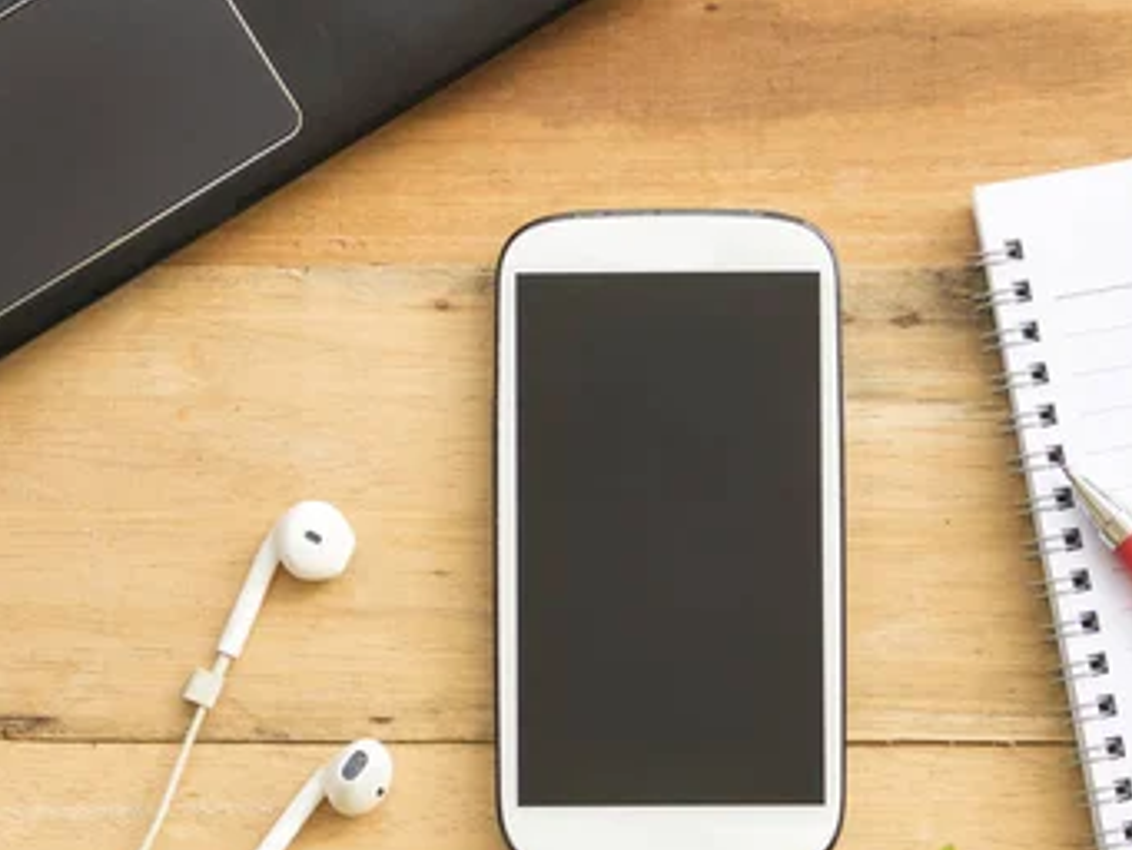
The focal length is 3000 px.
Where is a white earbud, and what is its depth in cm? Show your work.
Pixel: (300, 556)
Edges: (217, 645), (336, 509)
Span in the image = √((336 − 217)² + (645 − 509)²) = 181 px
True span ≈ 3.7 cm
Depth = focal length × true span ÷ span in the image = 3000 × 3.7 ÷ 181 = 61.3 cm
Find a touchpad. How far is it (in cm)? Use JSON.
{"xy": [51, 134], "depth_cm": 59.9}
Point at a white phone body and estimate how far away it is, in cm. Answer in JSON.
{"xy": [668, 818], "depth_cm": 61.1}
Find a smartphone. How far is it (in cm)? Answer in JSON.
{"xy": [668, 546], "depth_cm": 61.8}
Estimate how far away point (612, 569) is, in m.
0.617
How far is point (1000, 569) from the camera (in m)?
0.625
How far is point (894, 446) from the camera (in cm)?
62.6
